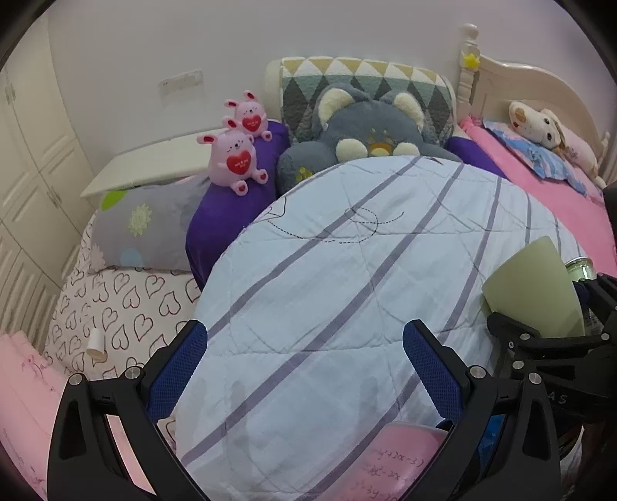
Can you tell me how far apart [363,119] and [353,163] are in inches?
18.27

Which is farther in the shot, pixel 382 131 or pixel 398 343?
pixel 382 131

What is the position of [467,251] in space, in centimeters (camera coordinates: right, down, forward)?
(15.5, -0.1, 18.6)

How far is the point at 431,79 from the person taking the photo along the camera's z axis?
63.2 cm

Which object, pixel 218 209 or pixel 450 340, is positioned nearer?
pixel 450 340

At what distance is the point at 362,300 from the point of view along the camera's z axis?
16.4cm

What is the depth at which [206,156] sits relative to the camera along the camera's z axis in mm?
814

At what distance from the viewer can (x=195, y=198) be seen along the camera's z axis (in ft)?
2.197

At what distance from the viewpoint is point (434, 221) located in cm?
21.2

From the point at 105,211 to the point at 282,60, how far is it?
91.0cm

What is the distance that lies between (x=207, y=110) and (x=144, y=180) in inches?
17.12

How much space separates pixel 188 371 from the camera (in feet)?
0.278

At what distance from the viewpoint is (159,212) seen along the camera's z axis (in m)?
0.669

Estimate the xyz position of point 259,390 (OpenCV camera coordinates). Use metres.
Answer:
(-0.027, 0.085, 0.127)

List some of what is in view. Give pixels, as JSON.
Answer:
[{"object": "small white tube", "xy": [96, 342]}]

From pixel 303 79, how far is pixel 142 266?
85.7cm

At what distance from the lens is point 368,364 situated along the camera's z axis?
0.445 feet

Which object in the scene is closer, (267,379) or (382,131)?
(267,379)
